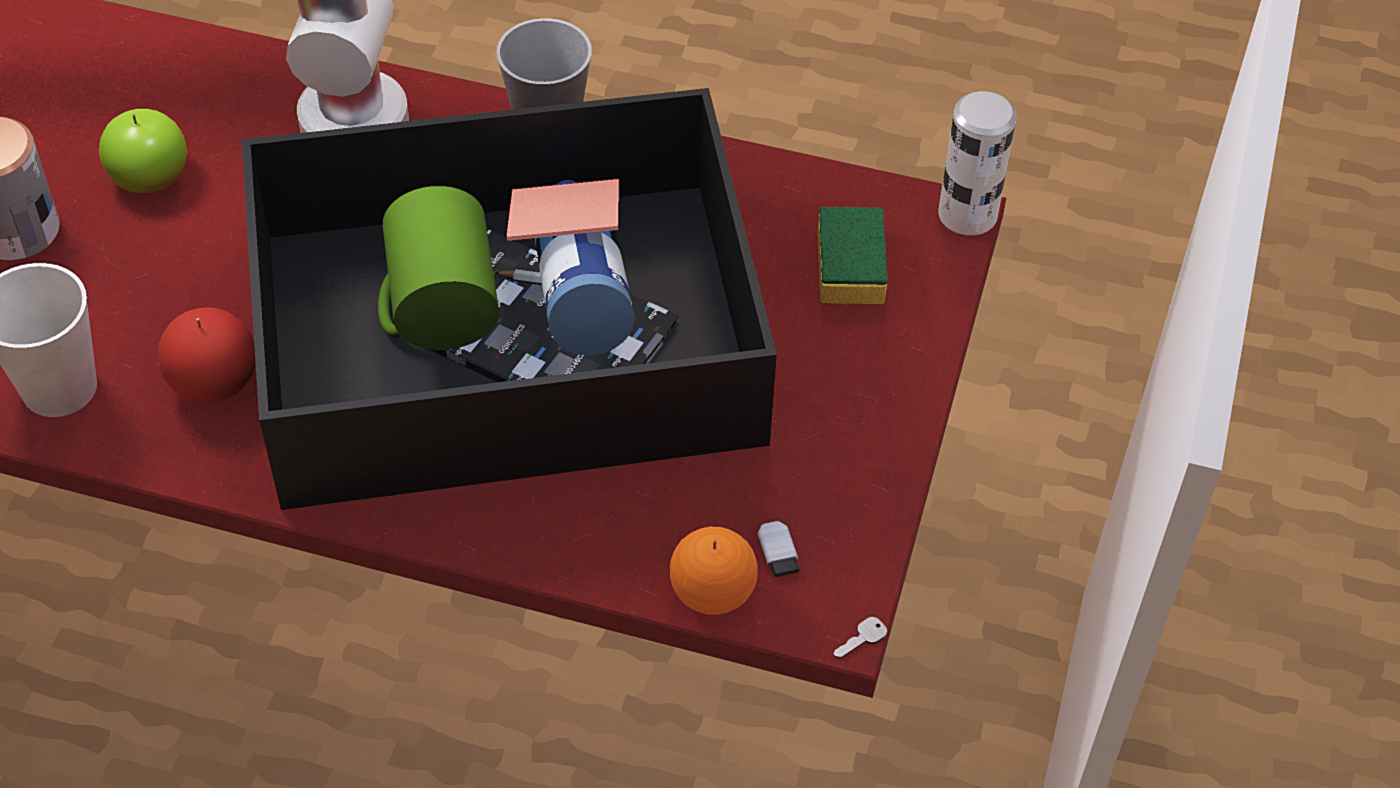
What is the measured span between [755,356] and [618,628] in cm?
23.9

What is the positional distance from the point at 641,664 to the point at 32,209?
0.84 m

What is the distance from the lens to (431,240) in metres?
1.75

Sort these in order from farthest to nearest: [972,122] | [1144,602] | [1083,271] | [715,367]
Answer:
1. [1083,271]
2. [972,122]
3. [715,367]
4. [1144,602]

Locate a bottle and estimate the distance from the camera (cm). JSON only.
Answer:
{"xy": [585, 290], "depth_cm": 169.9}

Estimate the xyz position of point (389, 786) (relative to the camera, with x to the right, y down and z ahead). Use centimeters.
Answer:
(-32.5, 41.1, 223.4)

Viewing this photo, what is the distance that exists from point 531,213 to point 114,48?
0.52 m

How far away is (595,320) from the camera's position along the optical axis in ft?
5.63

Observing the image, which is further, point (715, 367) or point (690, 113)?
point (690, 113)

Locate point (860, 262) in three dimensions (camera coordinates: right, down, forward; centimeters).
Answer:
(13.9, -11.4, 184.1)

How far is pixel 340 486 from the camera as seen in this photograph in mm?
1700

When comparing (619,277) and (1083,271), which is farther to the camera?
(1083,271)

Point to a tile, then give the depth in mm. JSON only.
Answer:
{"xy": [564, 210], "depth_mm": 1777}

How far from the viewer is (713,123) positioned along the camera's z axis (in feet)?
5.96

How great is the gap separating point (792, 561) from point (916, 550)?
0.77 m

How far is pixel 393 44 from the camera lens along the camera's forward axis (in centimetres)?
292.1

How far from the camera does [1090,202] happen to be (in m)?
2.77

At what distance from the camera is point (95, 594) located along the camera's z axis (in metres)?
2.37

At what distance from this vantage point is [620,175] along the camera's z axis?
6.237 feet
